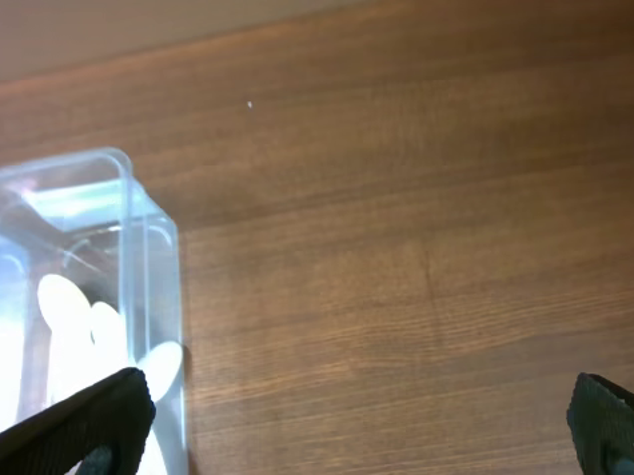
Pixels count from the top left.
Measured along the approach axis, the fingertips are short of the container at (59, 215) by 26.3 centimetres.
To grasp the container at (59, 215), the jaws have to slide left.
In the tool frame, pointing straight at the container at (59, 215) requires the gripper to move down.
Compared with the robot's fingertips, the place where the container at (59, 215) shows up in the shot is higher.
